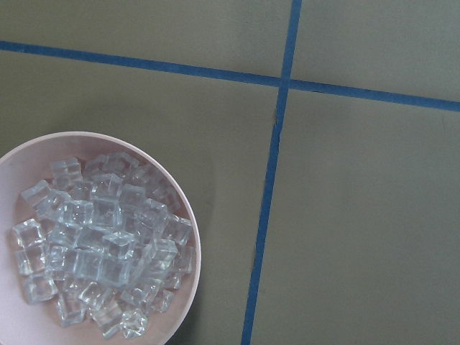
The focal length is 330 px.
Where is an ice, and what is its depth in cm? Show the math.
Pixel: (27, 231)
Endpoints: (24, 221), (33, 245)
Size in pixels = √((33 − 24)² + (245 − 221)²) = 26 px
Actual size ≈ 2.5 cm
Depth = focal length × actual size / size in pixels = 330 × 2.5 / 26 = 31.7 cm
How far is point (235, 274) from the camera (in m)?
0.362
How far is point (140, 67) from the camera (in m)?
0.362
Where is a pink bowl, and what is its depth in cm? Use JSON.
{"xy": [26, 323], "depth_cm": 30.8}
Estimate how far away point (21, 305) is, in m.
0.313
